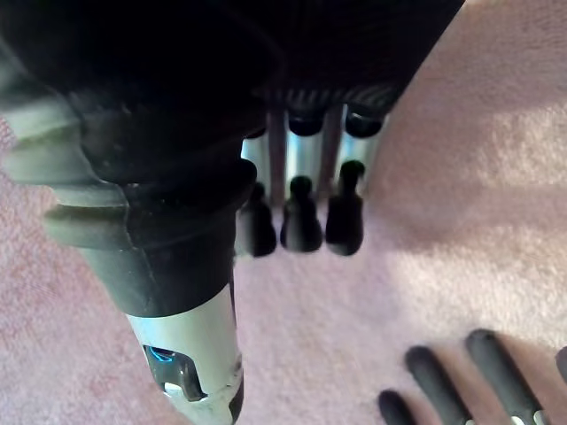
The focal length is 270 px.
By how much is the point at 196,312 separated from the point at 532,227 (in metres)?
0.159

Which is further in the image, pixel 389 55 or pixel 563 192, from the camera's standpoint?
pixel 563 192

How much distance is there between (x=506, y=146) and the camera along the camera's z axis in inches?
4.91

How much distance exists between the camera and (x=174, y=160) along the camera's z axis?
0.047m

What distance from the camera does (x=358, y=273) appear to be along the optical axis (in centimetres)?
15.0

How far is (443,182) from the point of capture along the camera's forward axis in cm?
13.3

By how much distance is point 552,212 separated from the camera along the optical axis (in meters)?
0.126

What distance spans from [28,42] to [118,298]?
0.167 feet

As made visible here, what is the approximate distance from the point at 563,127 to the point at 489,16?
2.39 inches

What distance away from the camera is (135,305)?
0.206ft

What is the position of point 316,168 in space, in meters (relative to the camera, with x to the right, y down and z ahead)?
(0.018, -0.025, 0.119)

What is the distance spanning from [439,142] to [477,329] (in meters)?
0.104

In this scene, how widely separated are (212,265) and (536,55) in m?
0.165

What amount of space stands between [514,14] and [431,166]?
2.85 inches

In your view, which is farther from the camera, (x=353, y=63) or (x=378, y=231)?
(x=378, y=231)

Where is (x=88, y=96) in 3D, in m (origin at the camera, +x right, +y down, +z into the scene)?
(-0.028, -0.019, 0.039)

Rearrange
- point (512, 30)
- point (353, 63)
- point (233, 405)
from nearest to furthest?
point (353, 63) → point (233, 405) → point (512, 30)

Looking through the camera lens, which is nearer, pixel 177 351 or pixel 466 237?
pixel 177 351

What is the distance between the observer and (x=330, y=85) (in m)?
0.078

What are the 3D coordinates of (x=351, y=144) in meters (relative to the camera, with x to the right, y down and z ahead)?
(0.032, -0.034, 0.114)

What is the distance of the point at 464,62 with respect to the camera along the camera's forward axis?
0.121m

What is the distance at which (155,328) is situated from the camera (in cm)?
6.7

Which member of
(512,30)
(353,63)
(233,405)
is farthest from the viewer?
(512,30)
